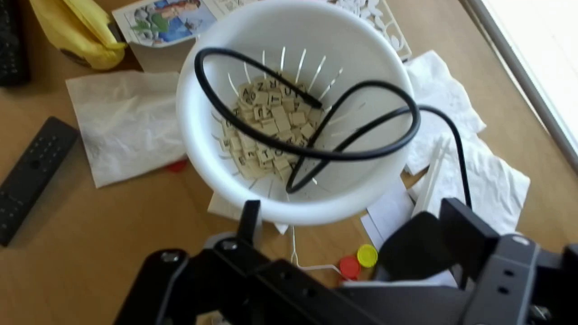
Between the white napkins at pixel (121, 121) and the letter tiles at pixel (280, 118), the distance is 0.228 m.
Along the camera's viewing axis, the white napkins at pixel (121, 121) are 0.476 m out.
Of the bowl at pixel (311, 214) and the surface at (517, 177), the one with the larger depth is the surface at (517, 177).
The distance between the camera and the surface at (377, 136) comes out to 0.424 m.
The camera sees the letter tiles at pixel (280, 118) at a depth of 0.487 m.
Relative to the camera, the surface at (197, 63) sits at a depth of 0.345 m.
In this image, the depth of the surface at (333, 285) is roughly 0.498 m.
